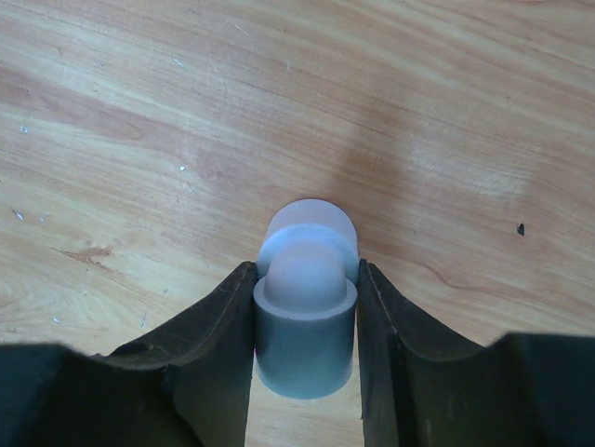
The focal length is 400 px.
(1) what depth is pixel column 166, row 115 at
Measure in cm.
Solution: 15.8 cm
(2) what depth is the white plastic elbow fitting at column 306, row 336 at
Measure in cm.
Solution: 11.8 cm
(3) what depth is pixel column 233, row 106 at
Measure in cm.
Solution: 15.4 cm
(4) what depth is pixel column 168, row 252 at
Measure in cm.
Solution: 17.9 cm
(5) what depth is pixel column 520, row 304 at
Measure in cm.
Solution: 16.6 cm
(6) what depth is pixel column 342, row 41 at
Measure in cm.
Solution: 14.1 cm
